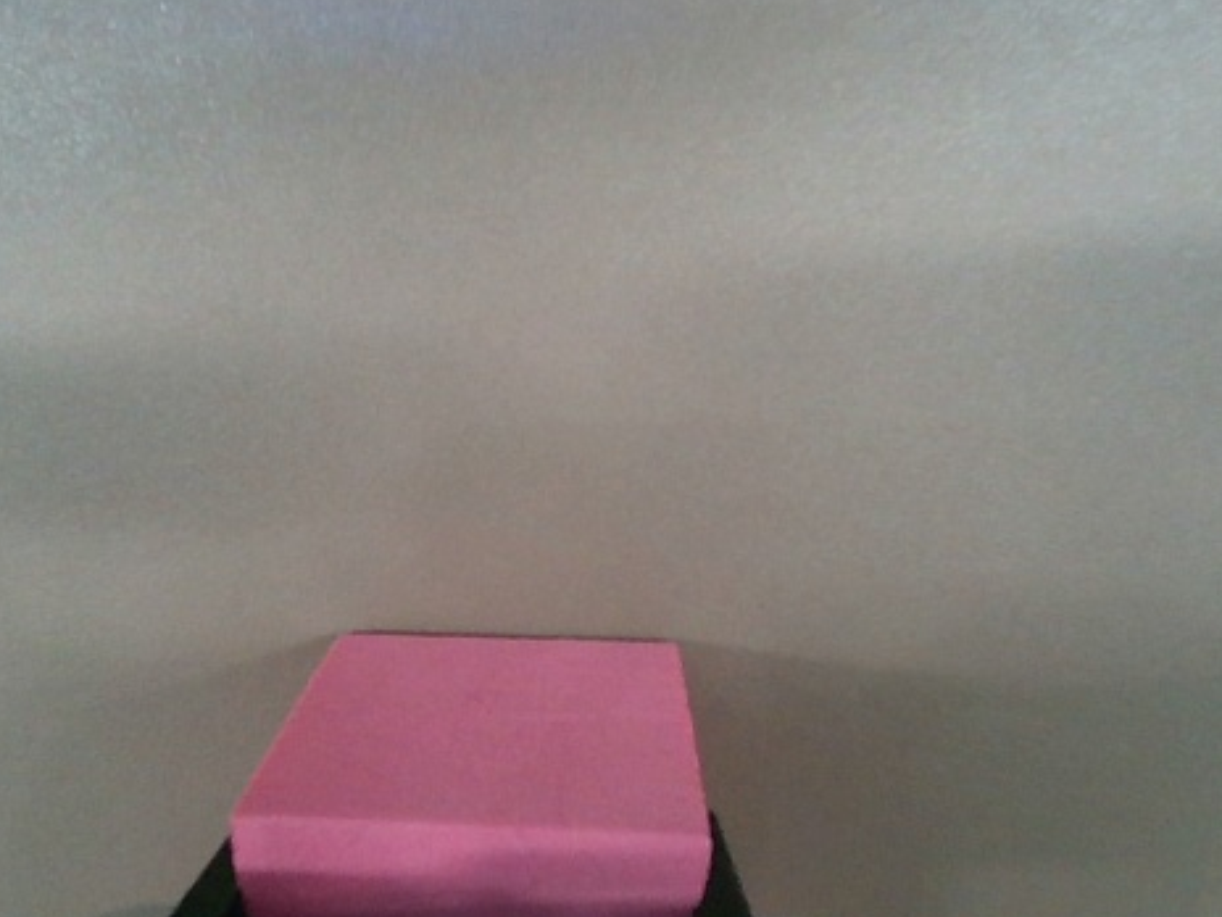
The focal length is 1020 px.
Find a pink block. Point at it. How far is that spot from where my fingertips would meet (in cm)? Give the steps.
Where the fingertips would meet: at (481, 887), depth ≈ 16.4 cm
Pink block: at (470, 820), depth ≈ 12.6 cm
Forward = object depth − fingertip depth = 12.6 − 16.4 = -3.8 cm
Right of the fingertips ≈ 0.1 cm
Down from the fingertips ≈ -2.3 cm
Straight-line distance = √(forward² + right² + down²) = √((-3.8)² + 0.1² + (-2.3)²) = 4.4 cm
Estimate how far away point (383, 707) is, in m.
0.153
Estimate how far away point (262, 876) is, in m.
0.127
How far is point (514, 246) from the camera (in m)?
0.157
